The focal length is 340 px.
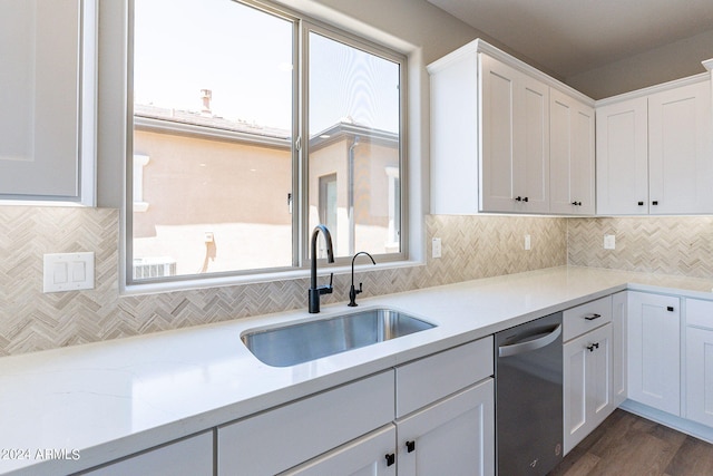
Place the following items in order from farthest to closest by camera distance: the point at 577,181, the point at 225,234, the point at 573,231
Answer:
the point at 573,231, the point at 577,181, the point at 225,234

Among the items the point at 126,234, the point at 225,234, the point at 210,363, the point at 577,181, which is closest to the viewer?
the point at 210,363

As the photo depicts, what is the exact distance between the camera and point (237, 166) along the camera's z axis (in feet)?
5.13

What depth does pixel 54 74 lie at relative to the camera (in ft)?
2.80

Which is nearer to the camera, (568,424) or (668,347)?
(568,424)

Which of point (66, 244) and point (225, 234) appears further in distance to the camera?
point (225, 234)

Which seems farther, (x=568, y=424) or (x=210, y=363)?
(x=568, y=424)

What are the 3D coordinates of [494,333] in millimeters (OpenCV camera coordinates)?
(539, 375, 1319)

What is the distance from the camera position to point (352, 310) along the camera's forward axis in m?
1.53

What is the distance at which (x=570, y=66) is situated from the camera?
116 inches

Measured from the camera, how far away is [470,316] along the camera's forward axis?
141 centimetres

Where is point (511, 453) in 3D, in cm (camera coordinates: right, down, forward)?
(64, 89, 139)

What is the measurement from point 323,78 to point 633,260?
9.14 ft

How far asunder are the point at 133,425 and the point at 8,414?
0.27 m

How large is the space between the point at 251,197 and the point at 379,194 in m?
0.76

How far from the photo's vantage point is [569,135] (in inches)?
93.7

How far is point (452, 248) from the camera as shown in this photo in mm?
2182

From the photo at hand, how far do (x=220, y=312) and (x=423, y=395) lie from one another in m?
0.83

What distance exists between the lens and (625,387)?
7.22 ft

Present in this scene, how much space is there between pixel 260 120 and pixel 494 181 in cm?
126

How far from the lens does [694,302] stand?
195 cm

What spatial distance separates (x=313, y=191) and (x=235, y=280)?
60 cm

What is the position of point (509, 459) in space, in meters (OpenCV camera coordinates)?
(0.63, 0.91, 1.39)
